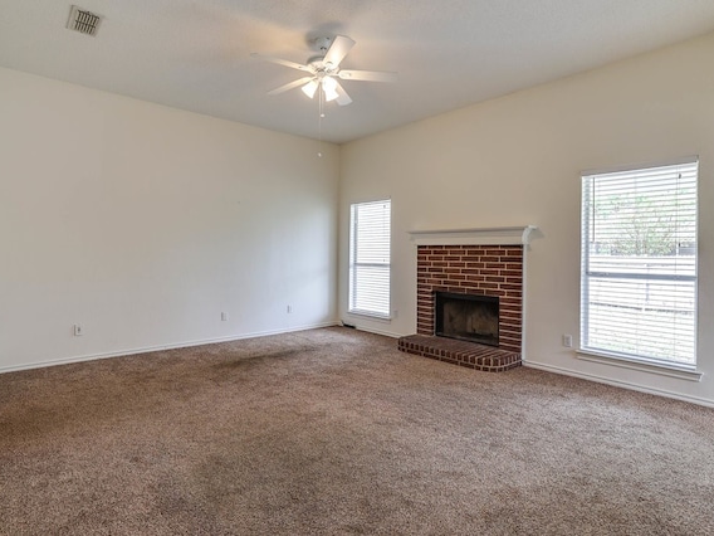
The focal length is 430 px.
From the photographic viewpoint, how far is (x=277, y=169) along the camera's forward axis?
621cm

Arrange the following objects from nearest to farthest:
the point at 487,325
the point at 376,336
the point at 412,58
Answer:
the point at 412,58
the point at 487,325
the point at 376,336

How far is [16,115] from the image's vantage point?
415 centimetres

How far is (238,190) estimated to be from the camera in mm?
5801

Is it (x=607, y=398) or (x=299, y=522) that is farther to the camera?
(x=607, y=398)

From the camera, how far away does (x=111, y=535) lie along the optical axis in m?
1.79

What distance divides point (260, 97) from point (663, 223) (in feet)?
13.5

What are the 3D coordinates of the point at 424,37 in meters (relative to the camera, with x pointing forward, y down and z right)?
(3.44, -1.83, 0.53)

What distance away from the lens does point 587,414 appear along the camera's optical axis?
10.6 feet

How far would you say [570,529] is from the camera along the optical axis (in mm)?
1880

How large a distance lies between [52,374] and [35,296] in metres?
0.82

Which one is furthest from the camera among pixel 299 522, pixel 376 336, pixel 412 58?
pixel 376 336

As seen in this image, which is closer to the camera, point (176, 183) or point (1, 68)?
point (1, 68)

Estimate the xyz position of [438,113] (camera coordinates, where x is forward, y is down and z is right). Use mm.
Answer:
(5394, -1912, 1005)

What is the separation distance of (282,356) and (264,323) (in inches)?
52.6

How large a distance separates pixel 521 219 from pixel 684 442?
2.51 meters

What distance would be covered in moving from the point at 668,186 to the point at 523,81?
65.6 inches

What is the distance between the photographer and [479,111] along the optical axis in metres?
5.01

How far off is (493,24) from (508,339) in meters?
3.05

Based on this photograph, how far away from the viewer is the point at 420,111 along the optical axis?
17.4 ft

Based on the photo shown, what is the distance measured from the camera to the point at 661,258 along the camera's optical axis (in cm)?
370

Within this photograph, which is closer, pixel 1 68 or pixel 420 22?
pixel 420 22

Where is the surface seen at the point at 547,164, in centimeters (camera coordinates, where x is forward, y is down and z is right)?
(444, -105, 194)
